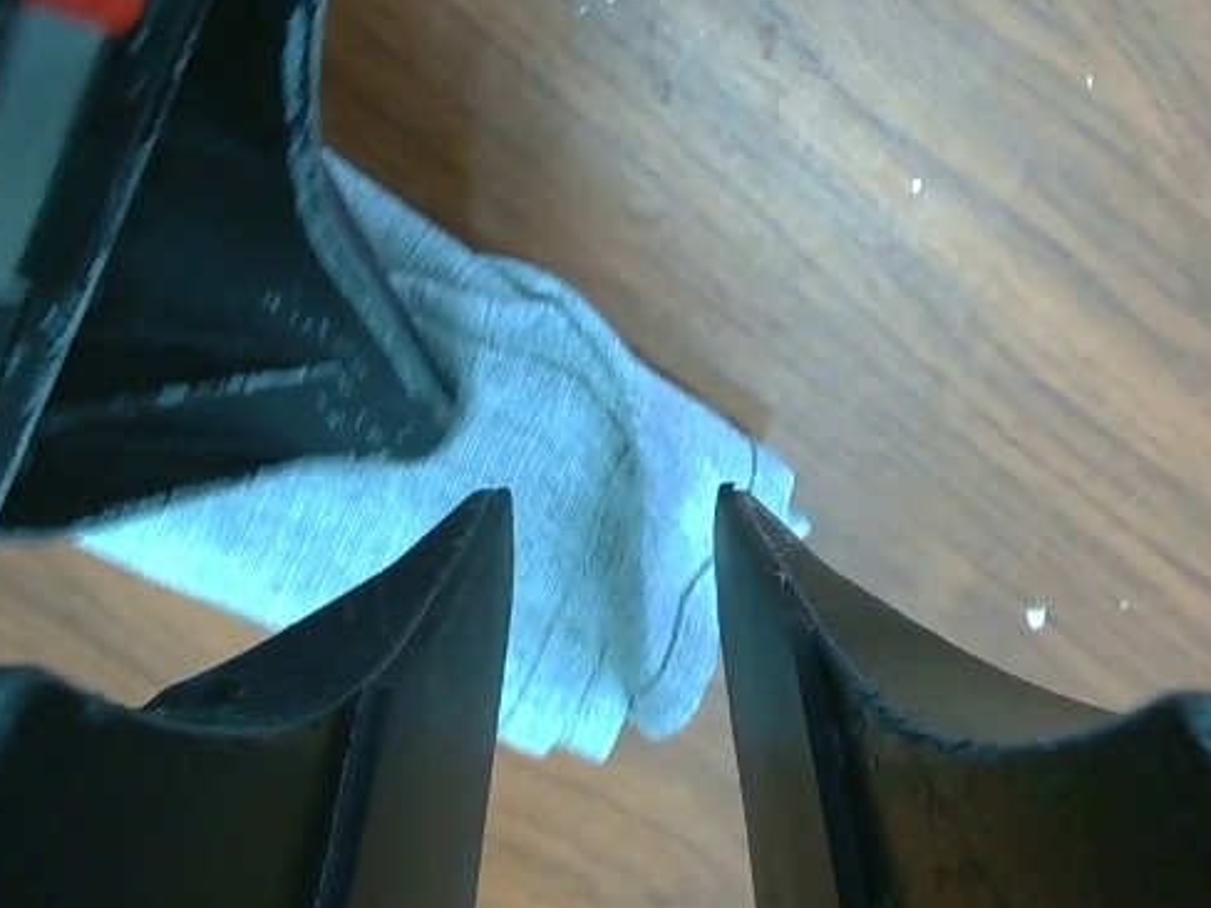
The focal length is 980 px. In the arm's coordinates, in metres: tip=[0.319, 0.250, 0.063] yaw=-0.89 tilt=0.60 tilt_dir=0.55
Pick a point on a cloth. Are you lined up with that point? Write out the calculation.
Cloth: pixel (614, 465)
Spot straight below the gripper: (596, 432)
Offset right in the image ~ 0.003 m
Offset up in the image ~ -0.006 m
Image right, in the arm's axes = (cos(yaw), sin(yaw)) = (cos(-0.89), sin(-0.89)) = (0.629, -0.777)
Image up, in the arm's axes = (-sin(yaw), cos(yaw)) = (0.777, 0.629)
Move = offset right * image right + offset up * image up = 0.003 * (0.629, -0.777) + (-0.006) * (0.777, 0.629) = (-0.003, -0.006) m
New position = tip + move = (0.319, 0.250) + (-0.003, -0.006) = (0.316, 0.244) m
Length of the move = sqrt((-0.003)**2 + (-0.006)**2) = 0.007 m
Lined up (within 0.02 m)? 0.007 < 0.02, so yes
